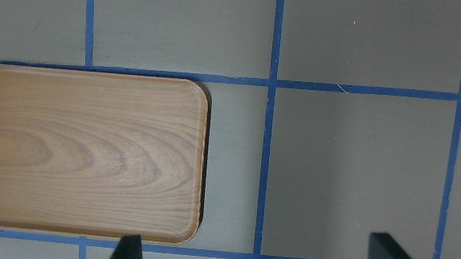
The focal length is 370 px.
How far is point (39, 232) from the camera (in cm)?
52.0
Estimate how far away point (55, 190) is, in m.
0.511
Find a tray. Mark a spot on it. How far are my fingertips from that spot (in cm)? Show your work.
Where the fingertips would meet: pixel (252, 243), depth ≈ 16.0 cm
Tray: pixel (89, 153), depth ≈ 50.4 cm
Ahead = object depth − fingertip depth = 50.4 − 16.0 = 34.4 cm
Right of the fingertips ≈ -19.4 cm
Down from the fingertips ≈ 0.1 cm
Straight-line distance = √(ahead² + right² + down²) = √(34.4² + (-19.4)² + 0.1²) = 39.5 cm
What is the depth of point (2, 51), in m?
0.495
